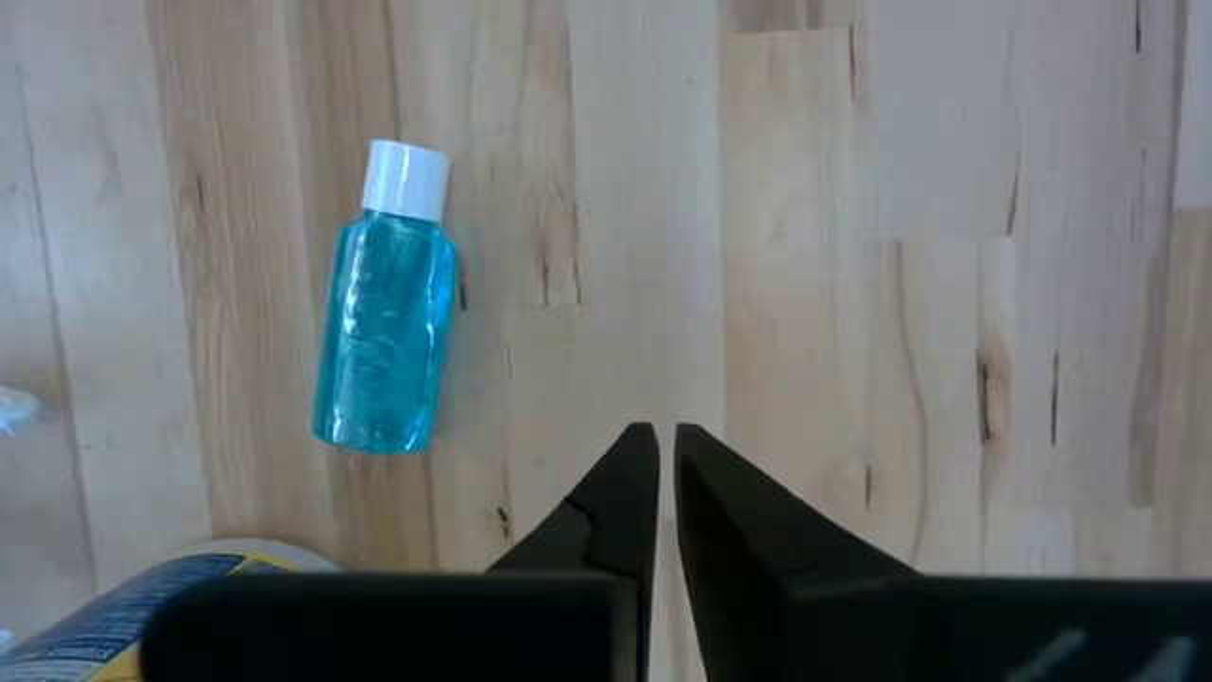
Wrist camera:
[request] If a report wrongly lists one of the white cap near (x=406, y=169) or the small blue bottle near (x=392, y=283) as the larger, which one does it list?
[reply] the white cap
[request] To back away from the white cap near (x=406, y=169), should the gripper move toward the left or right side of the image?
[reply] right
